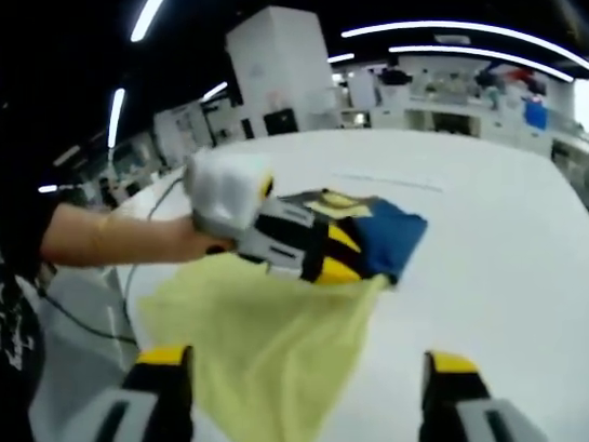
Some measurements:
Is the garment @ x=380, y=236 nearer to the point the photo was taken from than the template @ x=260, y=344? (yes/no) no
